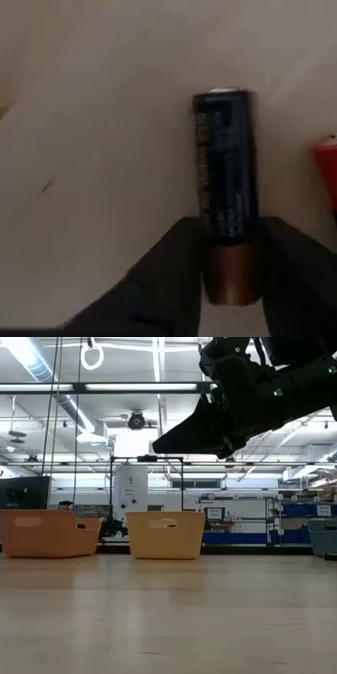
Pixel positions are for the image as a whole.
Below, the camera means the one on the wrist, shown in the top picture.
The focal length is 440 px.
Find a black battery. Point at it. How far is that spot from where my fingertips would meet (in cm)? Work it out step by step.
Where the fingertips would meet: at (226, 237), depth: about 11.0 cm
Black battery: at (223, 164), depth: about 9.6 cm
Forward = object depth - fingertip depth = 9.6 - 11.0 = -1.4 cm
Right of the fingertips: about -0.2 cm
Down from the fingertips: about -1.8 cm
Straight-line distance = sqrt(forward^2 + right^2 + down^2) = sqrt((-1.4)^2 + (-0.2)^2 + (-1.8)^2) = 2.3 cm
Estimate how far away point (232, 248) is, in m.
0.10
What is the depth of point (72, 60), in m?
0.10
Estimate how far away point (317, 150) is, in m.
0.10
